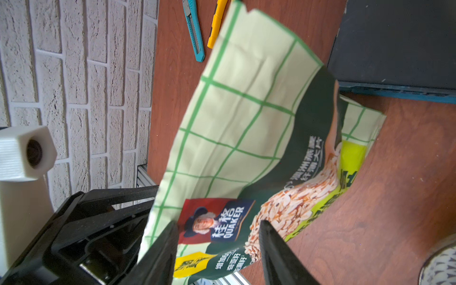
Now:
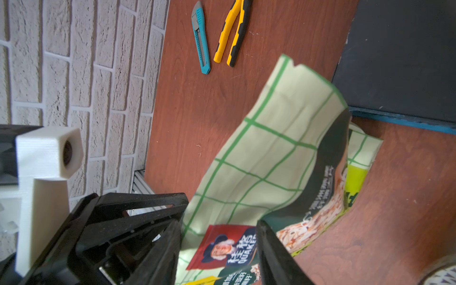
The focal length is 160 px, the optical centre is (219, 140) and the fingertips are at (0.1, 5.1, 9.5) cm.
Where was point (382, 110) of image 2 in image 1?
[384, 83]
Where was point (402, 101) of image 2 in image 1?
[407, 71]
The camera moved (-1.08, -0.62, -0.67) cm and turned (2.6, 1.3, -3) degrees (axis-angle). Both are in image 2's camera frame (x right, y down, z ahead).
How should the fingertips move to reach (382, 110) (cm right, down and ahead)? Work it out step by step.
In image 1: (384, 83)
Lens distortion: small, but non-square pixels can throw off triangulation
Depth ≈ 15.5 cm
Right of the camera ≈ 15.8 cm
Down from the camera ≈ -2.7 cm
Offset = (right, down, depth) − fingertips = (15.8, -2.7, 15.5) − (0.1, 5.1, 9.5) = (15.7, -7.8, 6.0) cm
If I closed now, would that point be between the fingertips? no
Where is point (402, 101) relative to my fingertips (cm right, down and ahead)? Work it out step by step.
In image 1: (407, 71)
Lens distortion: small, but non-square pixels can throw off triangulation
Depth ≈ 14.7 cm
Right of the camera ≈ 16.8 cm
Down from the camera ≈ -3.3 cm
Offset = (right, down, depth) − fingertips = (16.8, -3.3, 14.7) − (0.1, 5.1, 9.5) = (16.7, -8.4, 5.2) cm
If I closed now, would that point be between the fingertips? no
